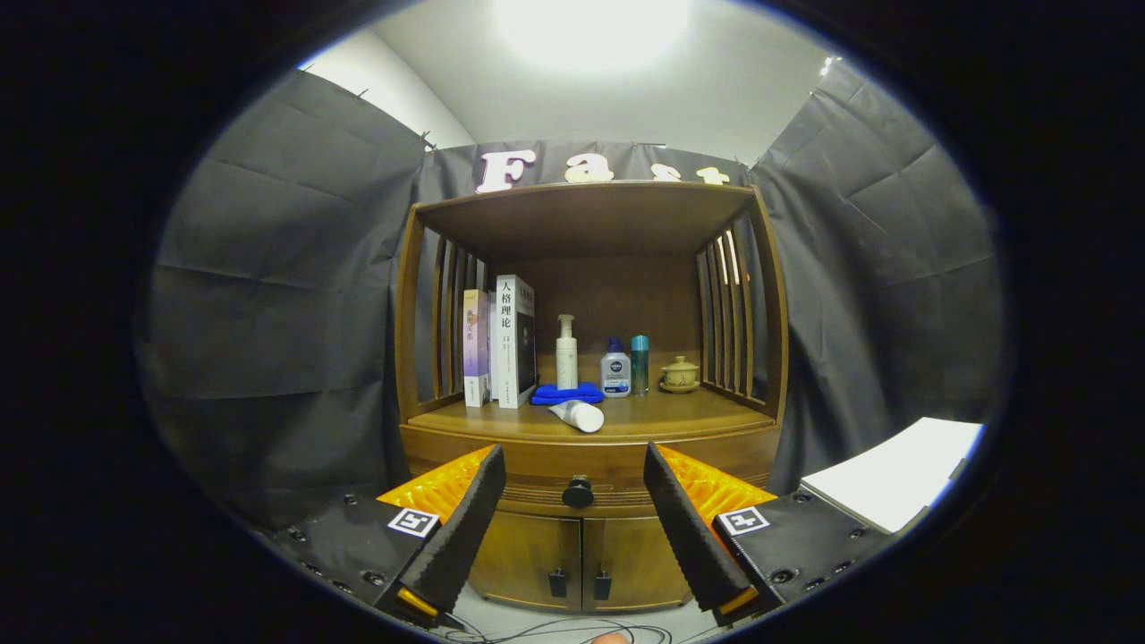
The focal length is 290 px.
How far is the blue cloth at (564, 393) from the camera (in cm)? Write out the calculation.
Real size ≈ 12.8 cm
Opposite edges: (533, 395), (601, 392)
Size in pixels = √((601 − 533)² + (395 − 392)²) = 68 px
Distance = focal length × real size ÷ size in pixels = 290 × 12.8 ÷ 68 = 54.6 cm
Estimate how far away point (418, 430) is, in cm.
35.0
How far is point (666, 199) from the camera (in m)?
0.403
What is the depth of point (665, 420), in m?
0.407
